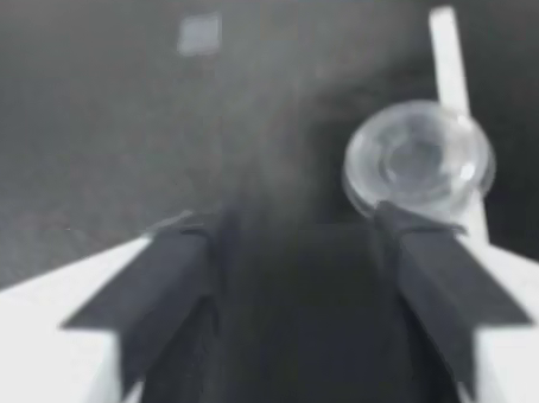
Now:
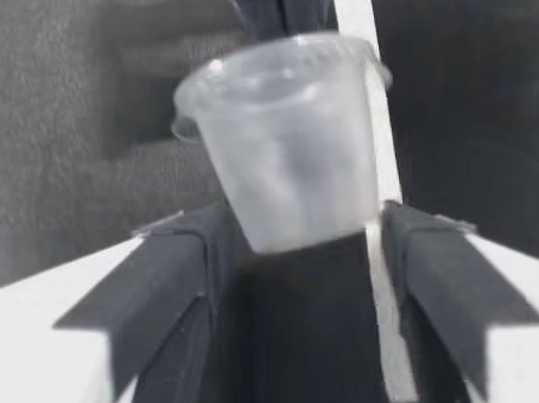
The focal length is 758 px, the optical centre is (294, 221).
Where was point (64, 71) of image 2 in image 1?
[254, 126]
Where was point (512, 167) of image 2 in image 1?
out of view
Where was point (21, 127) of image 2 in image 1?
[225, 160]
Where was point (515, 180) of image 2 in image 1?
out of view
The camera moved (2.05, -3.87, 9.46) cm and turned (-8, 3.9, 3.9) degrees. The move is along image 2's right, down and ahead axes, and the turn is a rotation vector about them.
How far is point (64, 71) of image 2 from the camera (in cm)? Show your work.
Same point in image 1: (254, 126)
Lens distortion: small
With the camera's turn undone = (254, 126) rotated by (8, -3.9, -3.9) degrees = (190, 20)
Disparity in x = 190 - 64 = 126 px
Pixels from centre = 190 - 294 = -104 px
Depth = (focal length × move right - pixels from centre × move ahead) / disparity = (758 × 2.05 - (-104) × 9.46) / 126 = (1553.9 - (-983.84)) / 126 = 2537.74 / 126 = 20.1 cm
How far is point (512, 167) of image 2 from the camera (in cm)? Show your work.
Same point in image 1: out of view, so can't triangulate
Estimated depth ≈ 16.7 cm
